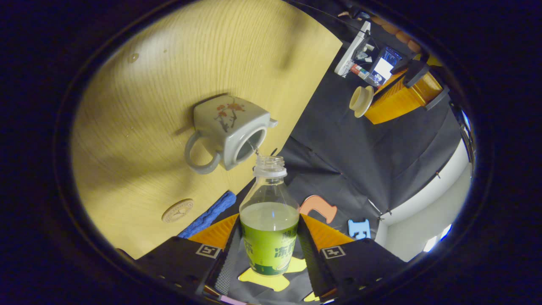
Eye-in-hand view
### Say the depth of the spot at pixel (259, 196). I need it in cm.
12.1 cm from the camera.

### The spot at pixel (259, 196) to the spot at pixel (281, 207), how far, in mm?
Approximately 22 mm.

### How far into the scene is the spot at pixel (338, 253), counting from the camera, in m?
That's 0.061 m.

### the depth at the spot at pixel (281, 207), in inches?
It's about 4.5 in away.

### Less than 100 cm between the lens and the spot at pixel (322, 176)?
yes

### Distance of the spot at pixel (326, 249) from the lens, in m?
I'd say 0.069 m.

